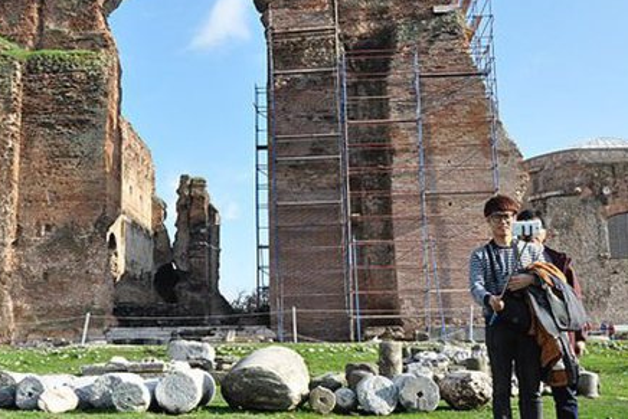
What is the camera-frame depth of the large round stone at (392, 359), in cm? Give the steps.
Edge pixels: (390, 340), (390, 377)
Physical size across the view: about 38.4 cm
Apparent size = 377 - 340 = 37 px
Focal length: about 860 px
Distance = focal length * physical size / apparent size = 860 * 38.4 / 37 = 892.5 cm
